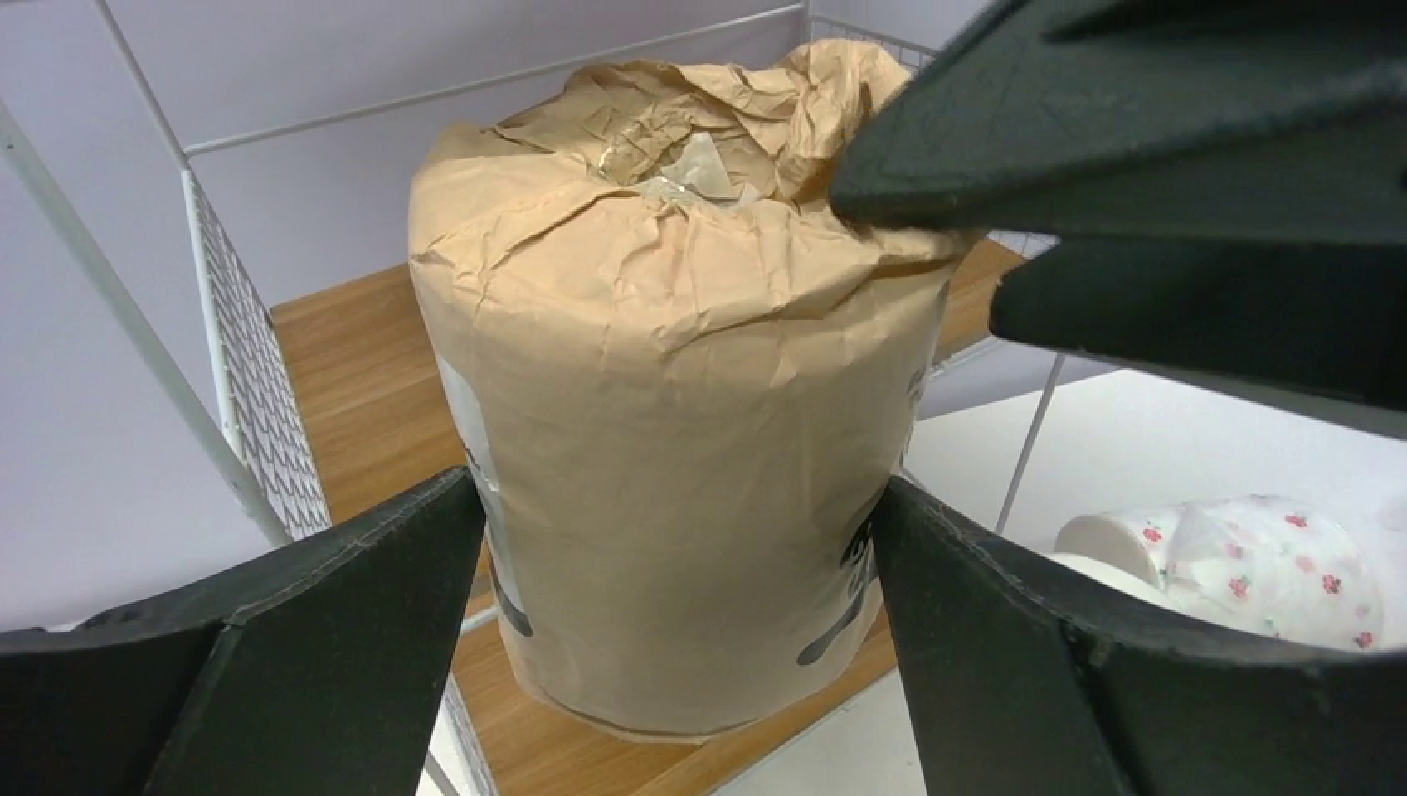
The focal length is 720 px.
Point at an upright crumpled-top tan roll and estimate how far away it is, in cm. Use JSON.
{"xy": [664, 332], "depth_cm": 9.6}
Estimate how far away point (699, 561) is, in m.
0.121
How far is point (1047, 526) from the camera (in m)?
0.514
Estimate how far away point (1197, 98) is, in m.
0.068
